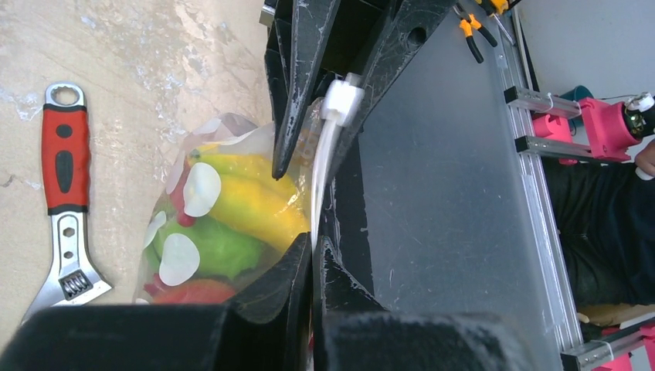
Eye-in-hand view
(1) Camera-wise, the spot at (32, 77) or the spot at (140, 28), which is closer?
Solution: Going with the spot at (32, 77).
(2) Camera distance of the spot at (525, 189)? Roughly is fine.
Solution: That's 67cm.
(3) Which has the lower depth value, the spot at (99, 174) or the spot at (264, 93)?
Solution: That's the spot at (99, 174).
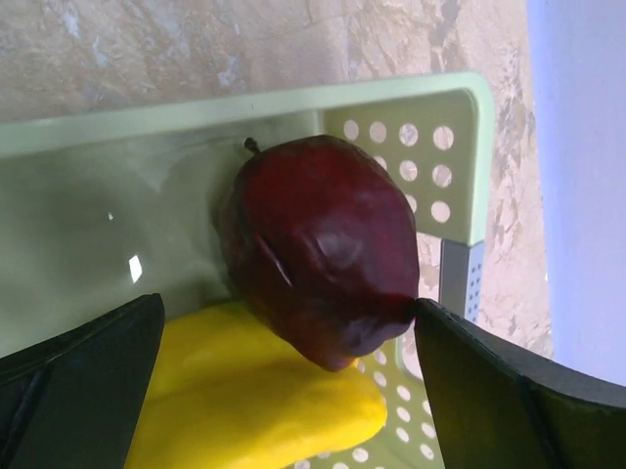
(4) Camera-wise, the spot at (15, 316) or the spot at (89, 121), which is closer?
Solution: Going with the spot at (89, 121).
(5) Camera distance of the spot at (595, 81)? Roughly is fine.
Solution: That's 31cm.
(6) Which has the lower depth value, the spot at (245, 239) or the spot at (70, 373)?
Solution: That's the spot at (70, 373).
